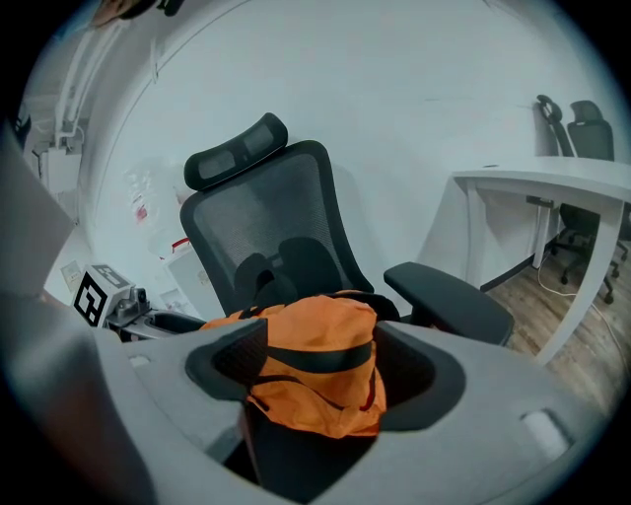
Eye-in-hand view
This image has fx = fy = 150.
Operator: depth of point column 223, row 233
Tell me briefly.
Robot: Point column 223, row 233 lies at roughly 0.461 metres from the camera.
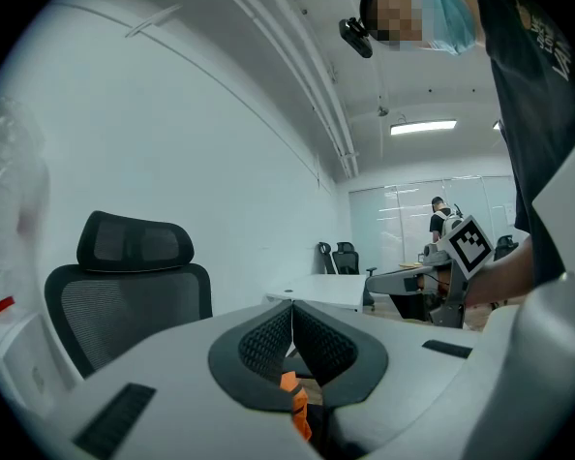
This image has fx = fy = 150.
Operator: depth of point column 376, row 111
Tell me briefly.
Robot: Point column 376, row 111 lies at roughly 2.327 metres from the camera.
